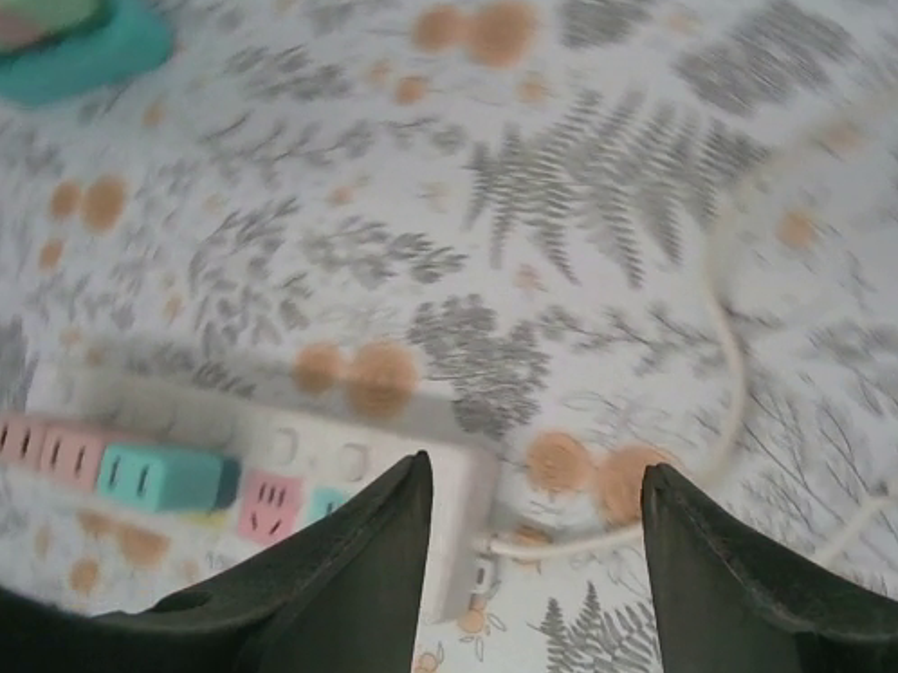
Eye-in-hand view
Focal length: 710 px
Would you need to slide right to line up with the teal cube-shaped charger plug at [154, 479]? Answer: no
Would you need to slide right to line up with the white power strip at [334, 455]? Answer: no
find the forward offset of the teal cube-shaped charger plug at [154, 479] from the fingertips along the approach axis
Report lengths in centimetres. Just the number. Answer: 8.6
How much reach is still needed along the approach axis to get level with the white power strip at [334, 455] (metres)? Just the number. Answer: 0.107
